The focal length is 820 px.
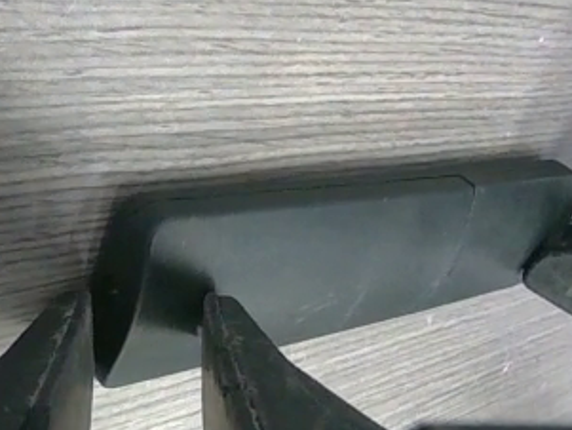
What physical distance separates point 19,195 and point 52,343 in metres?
0.028

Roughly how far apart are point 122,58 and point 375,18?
5.7 centimetres

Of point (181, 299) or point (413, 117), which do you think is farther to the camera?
point (413, 117)

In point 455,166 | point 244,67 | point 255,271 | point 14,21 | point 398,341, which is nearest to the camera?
point 14,21

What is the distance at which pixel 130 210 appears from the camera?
14.0 cm

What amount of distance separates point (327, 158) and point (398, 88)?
2.1 cm

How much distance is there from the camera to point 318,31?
15.2 cm

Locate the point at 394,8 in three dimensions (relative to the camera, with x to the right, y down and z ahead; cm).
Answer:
(2.0, -4.0, 16.3)

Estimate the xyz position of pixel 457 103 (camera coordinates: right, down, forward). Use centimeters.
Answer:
(3.8, -2.6, 19.7)

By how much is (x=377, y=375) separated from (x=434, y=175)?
72 mm

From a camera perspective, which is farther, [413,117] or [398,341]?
[398,341]

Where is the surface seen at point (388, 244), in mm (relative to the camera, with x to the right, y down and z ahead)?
(23, 7, 195)

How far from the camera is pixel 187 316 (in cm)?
16.6

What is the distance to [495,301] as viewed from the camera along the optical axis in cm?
27.5

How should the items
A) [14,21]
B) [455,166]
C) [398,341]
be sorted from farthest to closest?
[398,341], [455,166], [14,21]

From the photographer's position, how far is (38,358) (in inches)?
4.03

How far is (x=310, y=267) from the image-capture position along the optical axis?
0.592ft

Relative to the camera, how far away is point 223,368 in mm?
105

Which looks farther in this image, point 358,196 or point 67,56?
point 358,196

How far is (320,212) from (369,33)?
1.44 inches

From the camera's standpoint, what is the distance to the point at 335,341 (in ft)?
0.719

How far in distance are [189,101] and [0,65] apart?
37mm

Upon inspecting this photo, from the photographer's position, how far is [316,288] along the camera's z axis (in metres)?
0.187
